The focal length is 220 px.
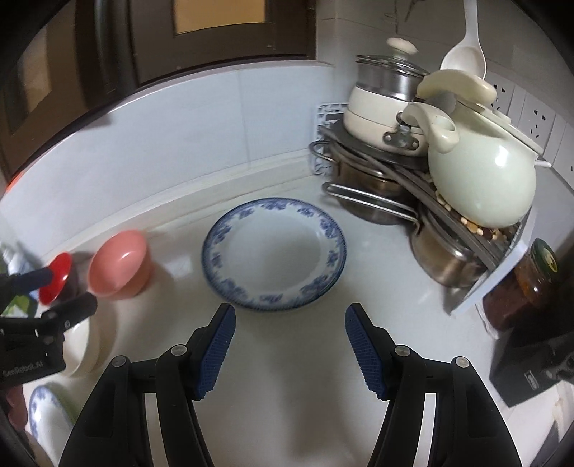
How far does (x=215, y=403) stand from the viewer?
0.614 feet

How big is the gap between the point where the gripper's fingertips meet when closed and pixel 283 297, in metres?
0.14

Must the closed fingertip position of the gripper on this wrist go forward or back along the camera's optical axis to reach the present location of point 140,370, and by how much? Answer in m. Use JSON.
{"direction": "back", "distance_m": 0.069}

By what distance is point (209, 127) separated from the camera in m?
0.30

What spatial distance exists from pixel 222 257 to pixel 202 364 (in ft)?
0.84

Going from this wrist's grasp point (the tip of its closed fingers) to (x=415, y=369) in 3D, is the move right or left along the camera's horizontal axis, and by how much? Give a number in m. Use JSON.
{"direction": "right", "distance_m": 0.043}

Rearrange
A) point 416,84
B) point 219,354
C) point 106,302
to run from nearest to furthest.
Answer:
point 219,354 → point 416,84 → point 106,302

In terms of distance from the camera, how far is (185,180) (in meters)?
0.35

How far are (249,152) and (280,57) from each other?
0.20 m

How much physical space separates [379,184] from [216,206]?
11.20 inches

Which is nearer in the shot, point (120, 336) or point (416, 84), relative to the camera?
point (416, 84)

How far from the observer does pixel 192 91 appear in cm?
24.6

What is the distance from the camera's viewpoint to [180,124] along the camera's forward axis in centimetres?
27.5

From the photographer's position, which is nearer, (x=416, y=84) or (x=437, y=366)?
(x=437, y=366)

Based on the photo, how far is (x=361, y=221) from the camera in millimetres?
365

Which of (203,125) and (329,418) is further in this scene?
(203,125)

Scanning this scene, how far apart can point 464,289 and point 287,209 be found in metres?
0.33

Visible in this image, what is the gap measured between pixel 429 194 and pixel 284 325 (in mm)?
235

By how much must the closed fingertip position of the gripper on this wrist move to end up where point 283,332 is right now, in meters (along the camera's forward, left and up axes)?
(0.117, 0.010, -0.063)

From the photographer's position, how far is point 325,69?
0.980 ft

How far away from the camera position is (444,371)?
0.198ft

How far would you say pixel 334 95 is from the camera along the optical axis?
34.6cm

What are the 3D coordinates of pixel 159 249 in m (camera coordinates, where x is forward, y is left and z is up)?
(0.329, 0.223, -0.004)

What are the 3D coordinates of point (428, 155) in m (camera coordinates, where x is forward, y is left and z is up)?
(0.206, -0.162, 0.107)

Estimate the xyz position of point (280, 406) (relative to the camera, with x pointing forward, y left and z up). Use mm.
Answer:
(188, 11, -168)

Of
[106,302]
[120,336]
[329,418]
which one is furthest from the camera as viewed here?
[106,302]

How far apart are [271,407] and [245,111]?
412 mm
